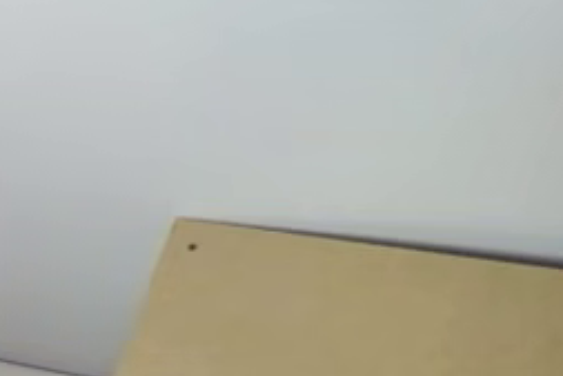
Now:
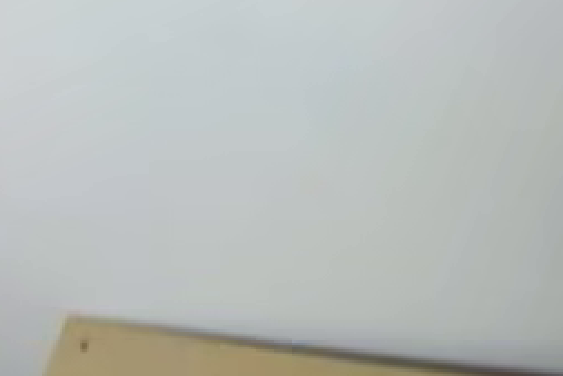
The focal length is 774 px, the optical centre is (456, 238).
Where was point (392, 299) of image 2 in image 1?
[513, 193]
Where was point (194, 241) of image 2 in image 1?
[305, 135]
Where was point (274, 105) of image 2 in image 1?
out of view
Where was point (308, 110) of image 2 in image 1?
out of view
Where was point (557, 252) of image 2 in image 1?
out of view
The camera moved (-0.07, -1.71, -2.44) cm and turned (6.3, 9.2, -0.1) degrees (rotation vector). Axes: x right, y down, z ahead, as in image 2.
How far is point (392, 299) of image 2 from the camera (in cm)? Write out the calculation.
Same point in image 1: (513, 193)
Lens distortion: small
Without the rotation = (513, 193) rotated by (-6.3, -9.2, 0.1) degrees = (388, 278)
Parallax in y = 278 - 299 = -21 px
Pixels from centre = 278 - 238 = 40 px
Depth = (focal length * move down - pixels from centre * move ahead) / parallax = (774 * (-1.71) - 40 * (-2.44)) / (-21) = (-1323.54 - (-97.6)) / (-21) = -1225.94 / (-21) = 58.4 cm
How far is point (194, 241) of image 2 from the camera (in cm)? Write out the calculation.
Same point in image 1: (305, 135)
Lens distortion: too large to triangulate
Estimated depth ≈ 53.1 cm
